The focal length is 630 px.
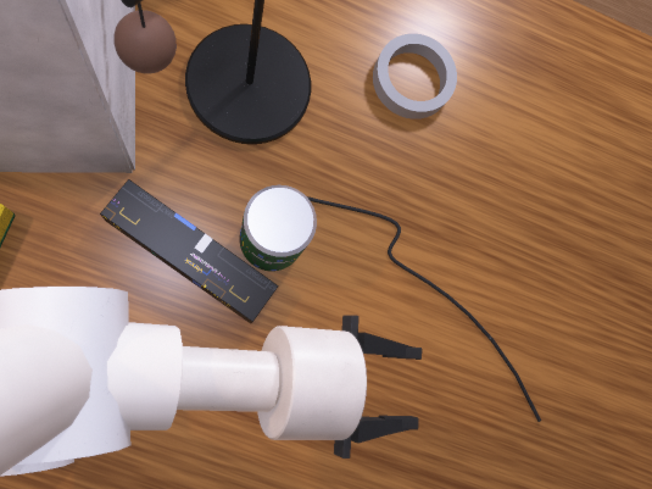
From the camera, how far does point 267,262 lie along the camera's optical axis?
0.67 m

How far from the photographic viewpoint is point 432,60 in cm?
81.0

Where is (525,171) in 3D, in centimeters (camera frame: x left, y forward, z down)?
(-25.8, 81.0, -9.4)

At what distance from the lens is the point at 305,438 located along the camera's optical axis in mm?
427

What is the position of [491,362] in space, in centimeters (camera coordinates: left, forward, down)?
(-20.1, 75.5, 14.3)

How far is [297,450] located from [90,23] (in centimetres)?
47.6

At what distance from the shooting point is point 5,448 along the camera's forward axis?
0.846 feet

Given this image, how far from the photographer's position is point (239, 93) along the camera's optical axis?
2.452 ft

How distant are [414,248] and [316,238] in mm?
122

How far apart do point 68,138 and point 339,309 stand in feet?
1.12

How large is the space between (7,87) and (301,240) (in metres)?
0.29

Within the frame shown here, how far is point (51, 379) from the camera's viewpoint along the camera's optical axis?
0.31 metres

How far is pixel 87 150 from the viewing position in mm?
642

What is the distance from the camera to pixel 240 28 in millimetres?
763

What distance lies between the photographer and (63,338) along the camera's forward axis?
34.6cm

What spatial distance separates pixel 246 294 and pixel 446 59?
0.39m

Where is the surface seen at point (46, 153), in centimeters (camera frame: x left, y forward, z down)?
(28.4, 64.4, -9.3)
